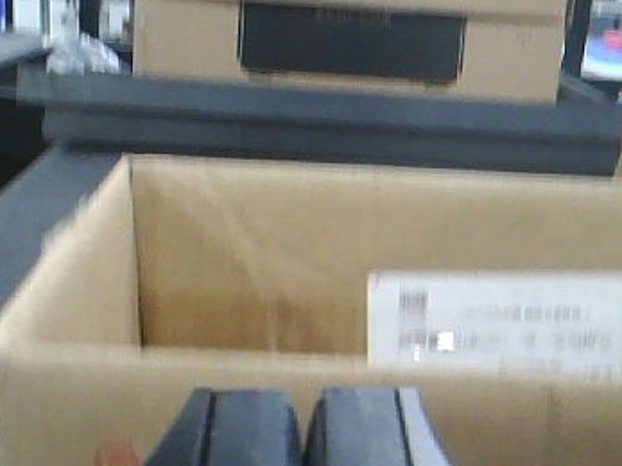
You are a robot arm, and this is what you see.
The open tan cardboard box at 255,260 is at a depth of 37.3 cm.
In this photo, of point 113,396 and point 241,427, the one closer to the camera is point 241,427.
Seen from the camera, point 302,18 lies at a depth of 94.0 cm.
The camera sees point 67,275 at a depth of 28.2 cm.
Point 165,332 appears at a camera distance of 38.9 cm.
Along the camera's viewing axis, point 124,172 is 34.9 cm out.
